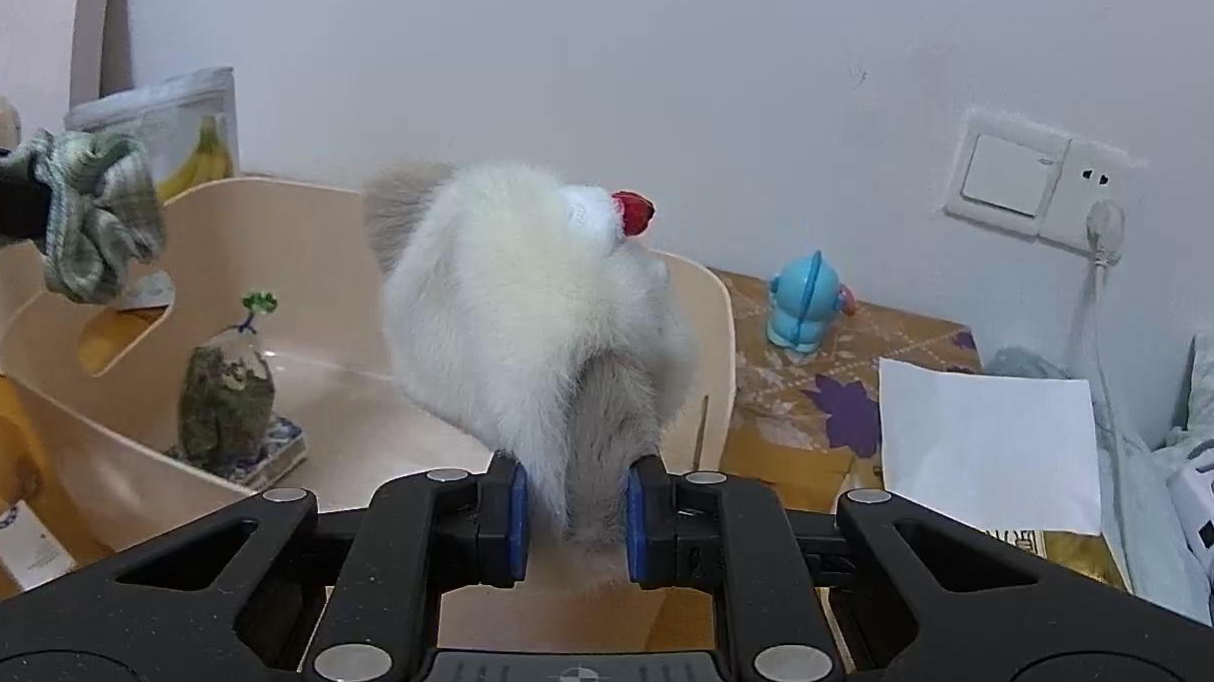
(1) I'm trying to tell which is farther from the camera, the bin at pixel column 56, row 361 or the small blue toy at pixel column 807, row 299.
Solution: The small blue toy.
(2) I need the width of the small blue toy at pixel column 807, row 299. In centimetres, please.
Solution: ~5.4 centimetres.
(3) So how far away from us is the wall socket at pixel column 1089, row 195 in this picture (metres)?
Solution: ~0.494 metres.
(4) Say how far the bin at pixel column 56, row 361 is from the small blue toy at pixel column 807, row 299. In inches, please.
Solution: ~17.6 inches.
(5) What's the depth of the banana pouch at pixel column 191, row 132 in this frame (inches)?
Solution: ~18.0 inches.
